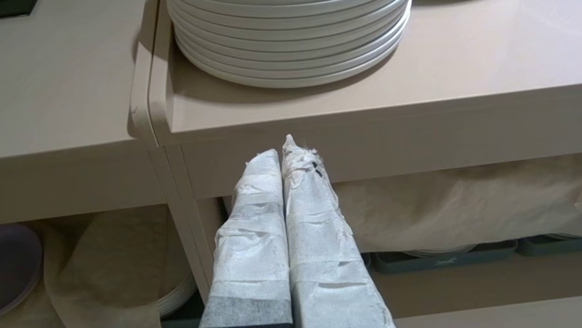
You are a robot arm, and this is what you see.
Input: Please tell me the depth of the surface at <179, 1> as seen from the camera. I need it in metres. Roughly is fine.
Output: Around 0.36 m
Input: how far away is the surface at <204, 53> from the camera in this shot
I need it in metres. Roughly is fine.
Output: Around 0.38 m
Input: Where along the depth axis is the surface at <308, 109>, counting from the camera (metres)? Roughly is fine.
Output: Around 0.37 m
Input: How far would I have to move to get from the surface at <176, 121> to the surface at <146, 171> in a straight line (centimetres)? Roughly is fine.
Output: Around 6 cm
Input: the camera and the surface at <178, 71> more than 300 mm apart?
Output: Yep
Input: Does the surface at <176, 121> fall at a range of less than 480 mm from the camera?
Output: Yep
